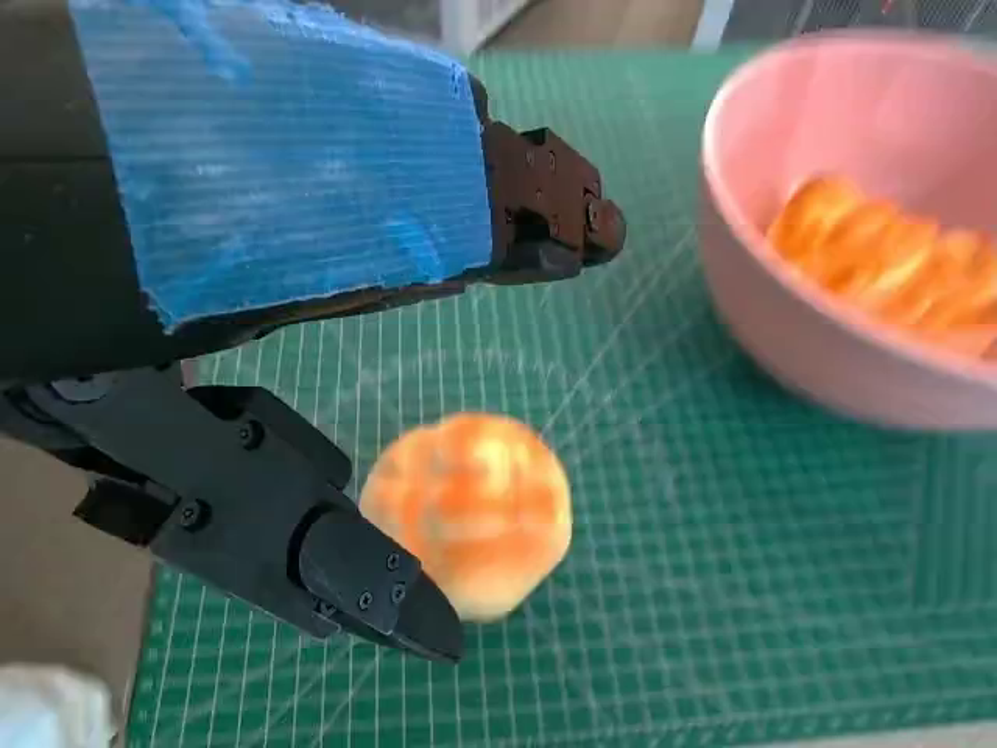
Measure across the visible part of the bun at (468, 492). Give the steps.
Physical size ≈ 7.3 cm
Opposite edges: (410, 429), (546, 577)
Apparent size = √((546 - 410)² + (577 - 429)²) = 201 px
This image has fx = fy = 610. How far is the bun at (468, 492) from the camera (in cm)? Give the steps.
Depth = focal length × physical size / apparent size = 610 × 7.3 / 201 = 22.2 cm
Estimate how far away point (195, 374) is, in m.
0.288
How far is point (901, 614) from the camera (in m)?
0.238
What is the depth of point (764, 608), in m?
0.239
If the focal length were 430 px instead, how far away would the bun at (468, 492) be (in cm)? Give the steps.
Depth = focal length × physical size / apparent size = 430 × 7.3 / 201 = 15.6 cm
